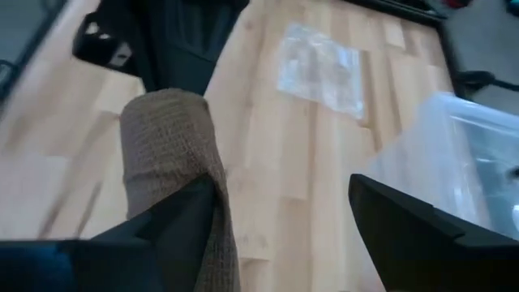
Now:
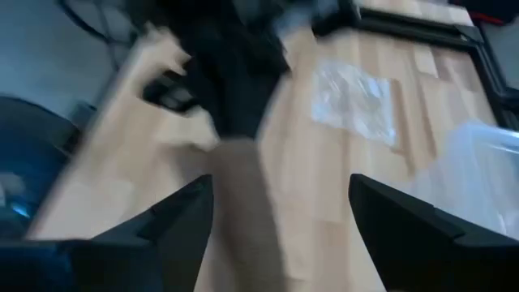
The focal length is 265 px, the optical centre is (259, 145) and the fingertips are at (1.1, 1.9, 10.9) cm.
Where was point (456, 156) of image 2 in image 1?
[426, 129]
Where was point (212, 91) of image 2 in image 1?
[137, 26]
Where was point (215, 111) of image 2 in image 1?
[145, 58]
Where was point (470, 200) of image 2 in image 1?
[437, 176]
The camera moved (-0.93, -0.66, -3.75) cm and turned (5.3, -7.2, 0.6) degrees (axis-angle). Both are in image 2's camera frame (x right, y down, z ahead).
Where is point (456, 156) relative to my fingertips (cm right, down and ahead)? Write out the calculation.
Same point in image 1: (426, 129)
Lens distortion: small, but the point shifts too little to triangulate reliably
Depth ≈ 28.4 cm
Right of the camera ≈ 21.5 cm
Down from the camera ≈ 1.2 cm
From the fingertips = (right, down, depth) - fingertips = (21.5, 1.2, 28.4) - (1.1, 1.9, 10.9) = (20.4, -0.7, 17.5) cm
Between the fingers? no
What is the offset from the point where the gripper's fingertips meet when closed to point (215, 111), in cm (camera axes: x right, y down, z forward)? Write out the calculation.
Same point in image 1: (145, 58)
Lens distortion: small
Corrected for the turn = (145, 58) rotated by (-5.3, 7.2, -0.6) degrees = (184, 89)
Shift in x = 184 - 215 = -31 px
Pixels from centre = 184 - 259 = -75 px
Depth = (focal length * move right - pixels from centre * move ahead) / shift = (265 * (-0.93) - (-75) * (-3.75)) / (-31) = (-246.45 - 281.25) / (-31) = -527.7 / (-31) = 17.0 cm
Right of the camera = (x - centre x) * depth / focal length = (215 - 259) * 17.0 / 265 = -2.8 cm
Down from the camera = (y - centre y) * depth / focal length = (111 - 145) * 17.0 / 265 = -2.2 cm
From the fingertips = (right, down, depth) - fingertips = (-2.8, -2.2, 17.0) - (1.1, 1.9, 10.9) = (-3.9, -4.1, 6.1) cm
Between the fingers? no
